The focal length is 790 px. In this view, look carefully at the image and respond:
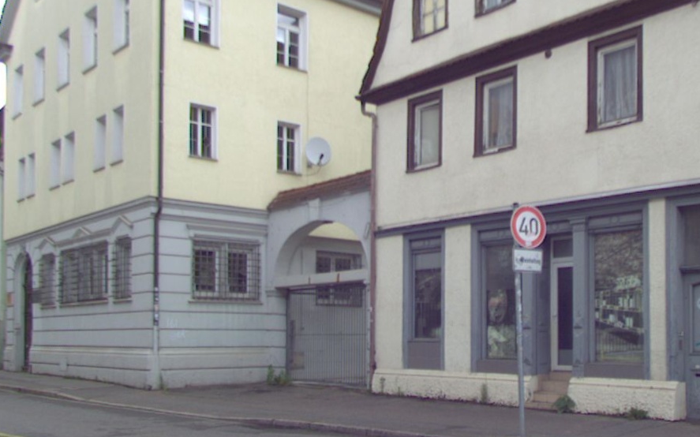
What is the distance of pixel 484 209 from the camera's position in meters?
15.3

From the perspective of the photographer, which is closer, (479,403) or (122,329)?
(479,403)

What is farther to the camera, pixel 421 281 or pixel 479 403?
pixel 421 281

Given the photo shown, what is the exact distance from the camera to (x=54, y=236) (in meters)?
24.8

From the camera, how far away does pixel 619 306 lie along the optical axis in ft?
42.6

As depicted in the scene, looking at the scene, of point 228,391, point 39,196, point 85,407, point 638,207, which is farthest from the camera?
point 39,196

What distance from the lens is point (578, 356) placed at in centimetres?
1319

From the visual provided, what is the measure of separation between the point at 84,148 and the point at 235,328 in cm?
674

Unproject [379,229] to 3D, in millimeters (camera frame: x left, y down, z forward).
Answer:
(-690, 237, 17656)

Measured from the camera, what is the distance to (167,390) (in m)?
19.1

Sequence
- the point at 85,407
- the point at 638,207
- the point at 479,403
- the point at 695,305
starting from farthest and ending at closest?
the point at 85,407
the point at 479,403
the point at 638,207
the point at 695,305

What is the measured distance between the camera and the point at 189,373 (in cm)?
1955

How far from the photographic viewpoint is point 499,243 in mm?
15126

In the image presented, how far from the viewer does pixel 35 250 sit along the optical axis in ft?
86.0

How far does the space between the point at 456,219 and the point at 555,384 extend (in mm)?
3792

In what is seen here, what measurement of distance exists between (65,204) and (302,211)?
26.2 ft

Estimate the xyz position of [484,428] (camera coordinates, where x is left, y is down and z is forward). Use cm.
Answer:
(-206, 311, 1165)

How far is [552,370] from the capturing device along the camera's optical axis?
14.3 m

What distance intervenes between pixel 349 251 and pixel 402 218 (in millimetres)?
6124

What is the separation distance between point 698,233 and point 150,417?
33.6ft

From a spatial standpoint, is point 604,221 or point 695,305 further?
point 604,221

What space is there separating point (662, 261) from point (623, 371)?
188 centimetres

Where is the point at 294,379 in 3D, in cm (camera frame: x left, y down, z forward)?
(151, 430, 2141)
